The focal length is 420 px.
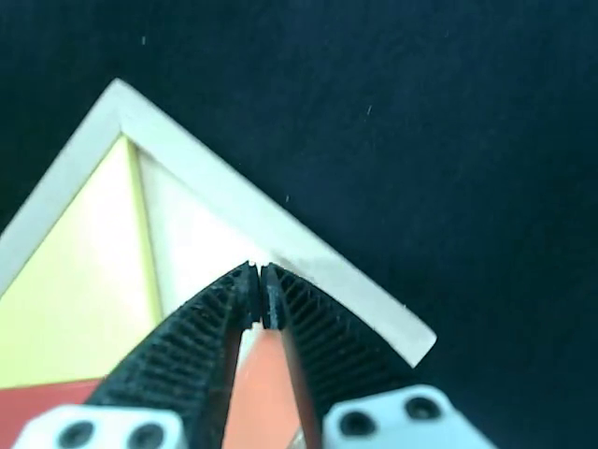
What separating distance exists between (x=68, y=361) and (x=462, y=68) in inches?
5.98

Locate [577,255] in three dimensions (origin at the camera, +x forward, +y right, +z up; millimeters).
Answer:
(141, 94, -12)

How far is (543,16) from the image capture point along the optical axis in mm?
128

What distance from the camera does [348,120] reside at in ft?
0.425

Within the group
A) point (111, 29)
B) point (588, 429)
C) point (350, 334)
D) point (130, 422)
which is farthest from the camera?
point (588, 429)

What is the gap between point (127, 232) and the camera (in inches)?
5.05

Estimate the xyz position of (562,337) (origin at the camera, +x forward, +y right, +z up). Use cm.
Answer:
(14.5, 9.1, -4.1)

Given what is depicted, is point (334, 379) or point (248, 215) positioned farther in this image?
point (248, 215)

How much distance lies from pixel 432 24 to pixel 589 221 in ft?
0.267

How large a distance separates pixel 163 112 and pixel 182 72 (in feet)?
0.042

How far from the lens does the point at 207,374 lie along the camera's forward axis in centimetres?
8.7

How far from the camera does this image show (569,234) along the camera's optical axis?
0.457 ft

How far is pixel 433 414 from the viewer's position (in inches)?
3.05

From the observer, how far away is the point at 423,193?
13.4 cm

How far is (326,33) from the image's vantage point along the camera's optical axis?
0.125 m

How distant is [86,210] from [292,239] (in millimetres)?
63

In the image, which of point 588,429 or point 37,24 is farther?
point 588,429

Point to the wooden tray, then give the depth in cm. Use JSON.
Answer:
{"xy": [280, 229], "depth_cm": 13.3}
